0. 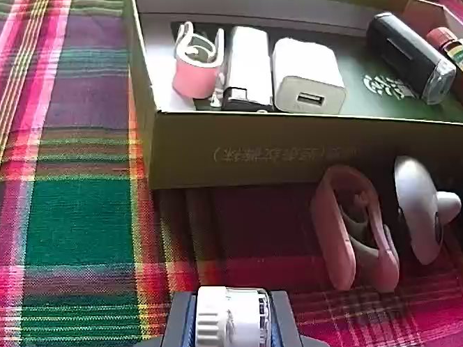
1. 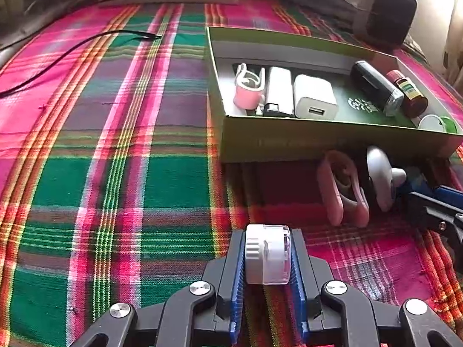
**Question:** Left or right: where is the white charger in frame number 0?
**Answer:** right

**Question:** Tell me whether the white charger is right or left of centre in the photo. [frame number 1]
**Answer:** right

